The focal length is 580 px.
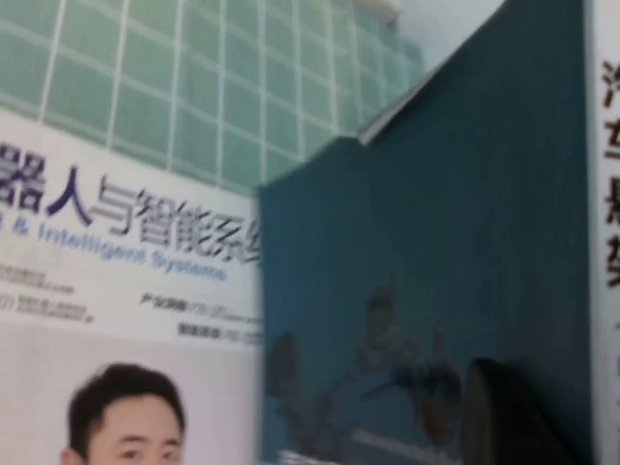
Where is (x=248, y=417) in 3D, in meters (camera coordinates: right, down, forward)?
(-0.024, 0.078, 0.257)

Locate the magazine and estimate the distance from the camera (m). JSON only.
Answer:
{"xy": [125, 291], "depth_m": 0.237}

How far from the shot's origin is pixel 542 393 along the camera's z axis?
0.341 feet

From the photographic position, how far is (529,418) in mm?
89

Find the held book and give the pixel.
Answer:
[435,272]

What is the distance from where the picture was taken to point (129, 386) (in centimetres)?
22.5

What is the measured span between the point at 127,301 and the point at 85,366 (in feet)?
0.101

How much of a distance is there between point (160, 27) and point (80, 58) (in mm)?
79

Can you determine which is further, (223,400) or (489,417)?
(223,400)

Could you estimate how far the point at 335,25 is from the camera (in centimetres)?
58.9

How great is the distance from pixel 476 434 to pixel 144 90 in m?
0.356

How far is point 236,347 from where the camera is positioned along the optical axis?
10.44 inches

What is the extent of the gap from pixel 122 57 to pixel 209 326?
223mm

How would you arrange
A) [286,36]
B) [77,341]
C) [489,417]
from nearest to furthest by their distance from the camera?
1. [489,417]
2. [77,341]
3. [286,36]

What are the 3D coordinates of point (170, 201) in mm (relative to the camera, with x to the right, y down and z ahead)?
(-61, -18, 269)

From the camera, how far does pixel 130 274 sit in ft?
0.792

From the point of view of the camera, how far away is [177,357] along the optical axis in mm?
243

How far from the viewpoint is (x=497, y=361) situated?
0.369 ft

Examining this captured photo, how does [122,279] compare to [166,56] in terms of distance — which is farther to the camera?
[166,56]
